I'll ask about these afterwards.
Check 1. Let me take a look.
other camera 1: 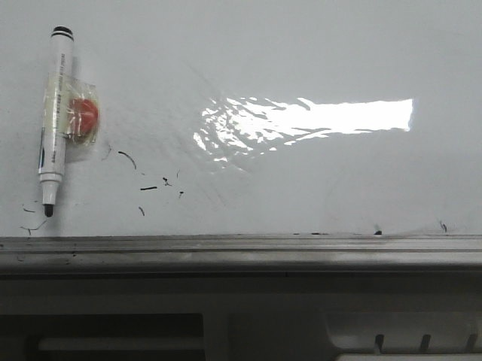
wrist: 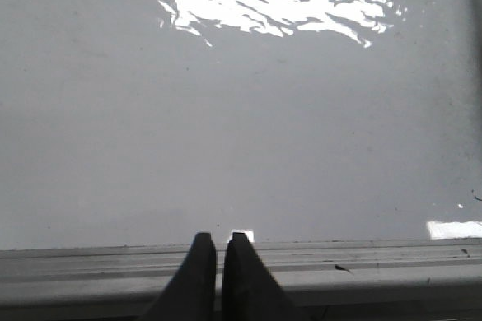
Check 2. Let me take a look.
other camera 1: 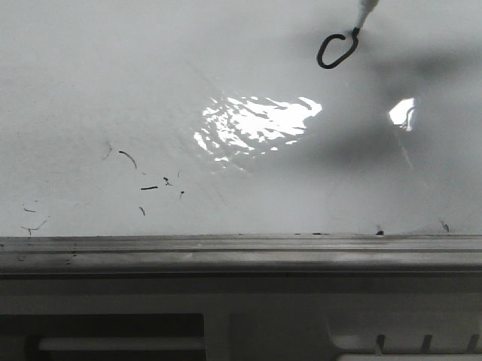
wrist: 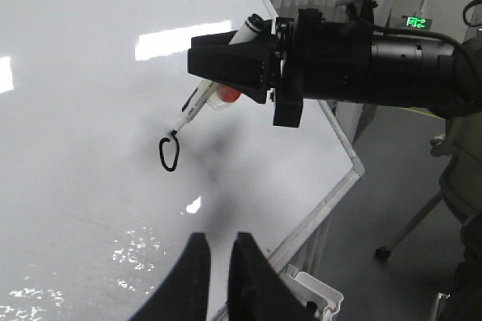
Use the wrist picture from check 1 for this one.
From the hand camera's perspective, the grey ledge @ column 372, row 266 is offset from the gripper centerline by 46 millimeters down.
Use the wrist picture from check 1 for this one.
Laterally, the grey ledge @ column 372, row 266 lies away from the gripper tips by 70 millimeters to the right.
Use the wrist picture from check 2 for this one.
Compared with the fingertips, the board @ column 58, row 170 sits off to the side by 118 millimeters to the left.
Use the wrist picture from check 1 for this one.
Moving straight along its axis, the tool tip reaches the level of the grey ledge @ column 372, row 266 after 59 millimeters.
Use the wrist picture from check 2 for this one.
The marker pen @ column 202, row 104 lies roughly 267 millimeters from the fingertips.
